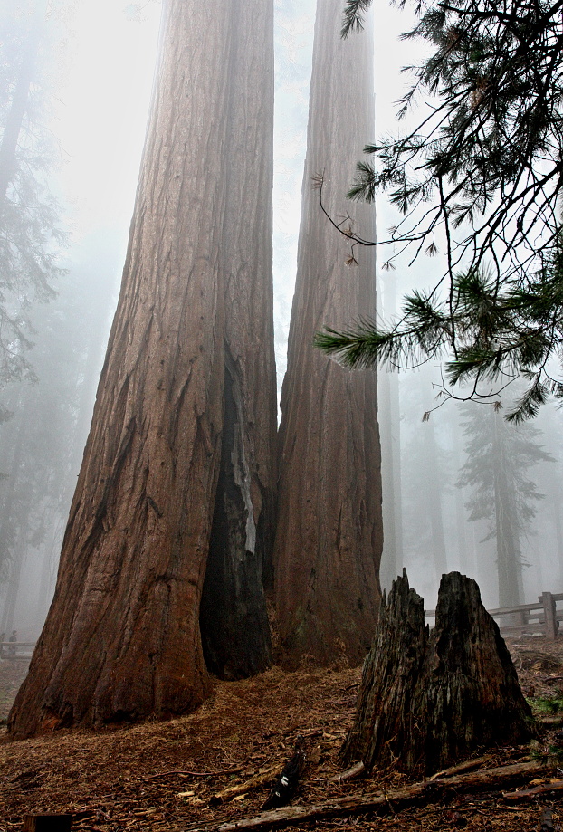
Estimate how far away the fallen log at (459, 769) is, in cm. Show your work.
Edges: (426, 779), (492, 757)
Physical size ≈ 27.5 cm
Apparent size = sqrt((492 - 426)^2 + (779 - 757)^2) = 70 px
Focal length ≈ 530 px
Depth = focal length * physical size / apparent size = 530 * 27.5 / 70 = 208.2 cm
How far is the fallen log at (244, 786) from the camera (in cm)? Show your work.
Edges: (209, 801), (282, 767)
Physical size ≈ 35.8 cm
Apparent size = sqrt((282 - 209)^2 + (801 - 767)^2) = 81 px
Depth = focal length * physical size / apparent size = 530 * 35.8 / 81 = 234.2 cm
